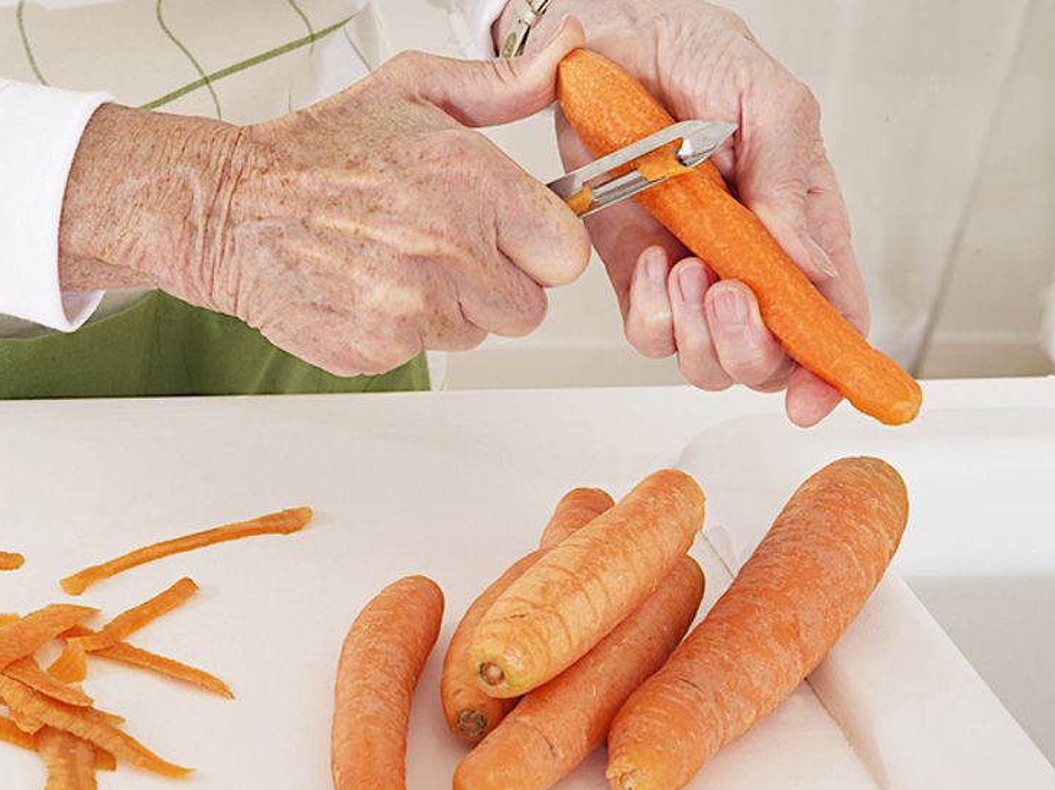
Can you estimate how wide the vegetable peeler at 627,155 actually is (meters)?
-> 0.017 meters
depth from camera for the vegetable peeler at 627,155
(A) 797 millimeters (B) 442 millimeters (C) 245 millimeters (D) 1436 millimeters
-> A
